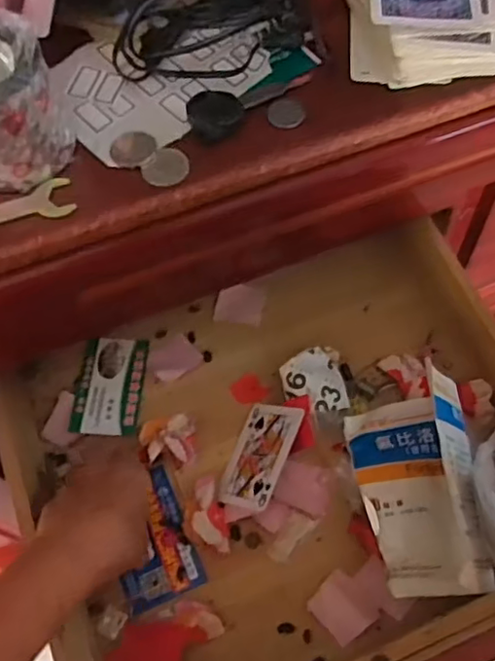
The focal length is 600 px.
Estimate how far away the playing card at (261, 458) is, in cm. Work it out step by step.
Edges: (281, 405), (238, 508)
True size ≈ 8.7 cm
Size in pixels = √((281 − 238)² + (508 − 405)²) = 112 px
Distance from the camera = focal length × true size / size in pixels = 600 × 8.7 / 112 = 46.6 cm
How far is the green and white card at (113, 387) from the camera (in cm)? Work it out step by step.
Edges: (108, 338), (108, 436)
True size ≈ 8.4 cm
Size in pixels = 436 − 338 = 98 px
Distance from the camera = focal length × true size / size in pixels = 600 × 8.4 / 98 = 51.4 cm
